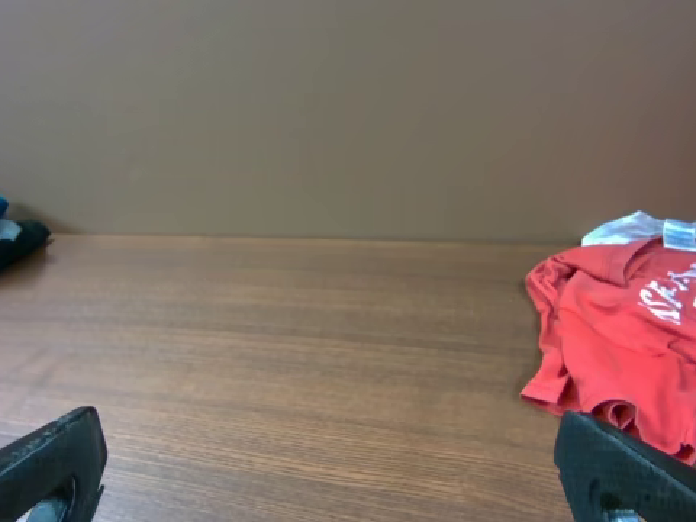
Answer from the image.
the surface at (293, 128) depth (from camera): 58.8 centimetres.
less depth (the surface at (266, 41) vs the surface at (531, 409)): The surface at (531, 409).
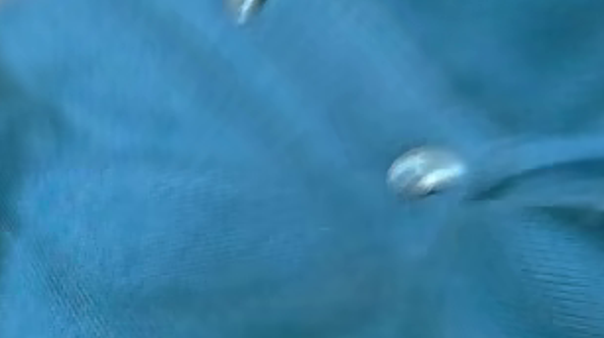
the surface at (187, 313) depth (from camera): 18.3 centimetres.
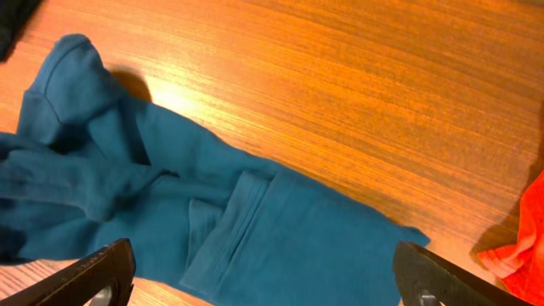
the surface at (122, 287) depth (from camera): 8.7 centimetres.
